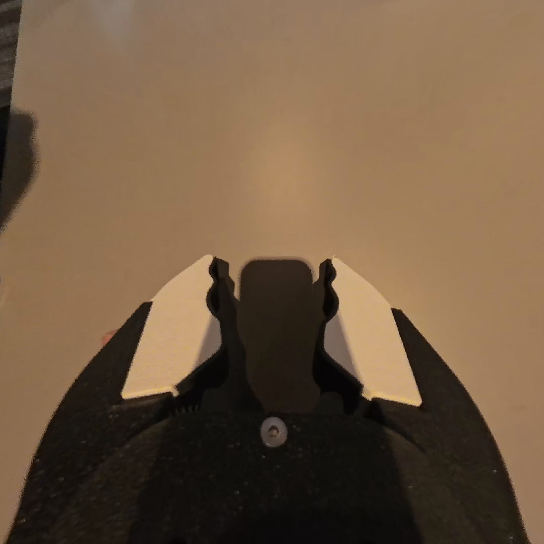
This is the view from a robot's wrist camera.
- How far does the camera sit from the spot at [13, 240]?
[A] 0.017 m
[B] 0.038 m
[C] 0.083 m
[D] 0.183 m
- [D] 0.183 m
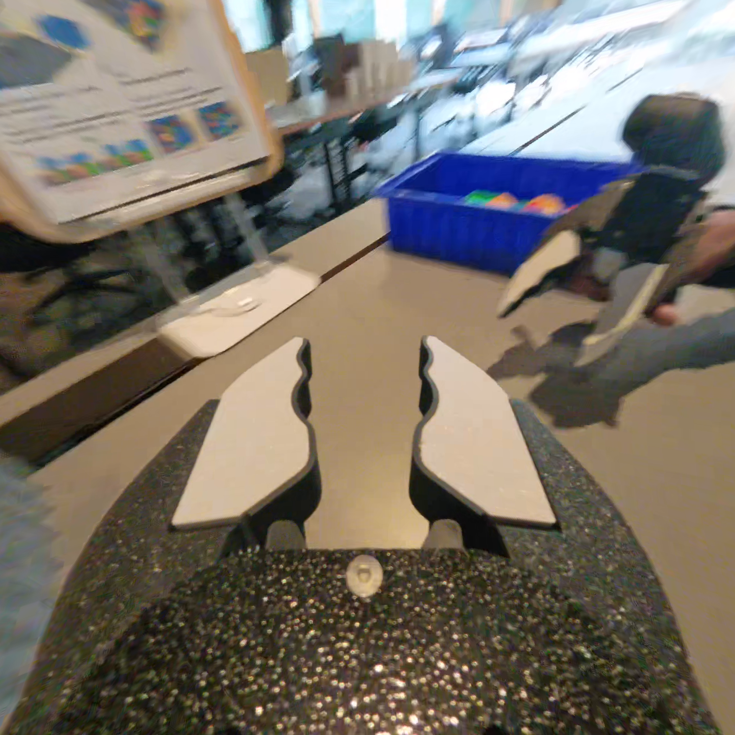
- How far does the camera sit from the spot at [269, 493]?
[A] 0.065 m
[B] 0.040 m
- [A] 0.065 m
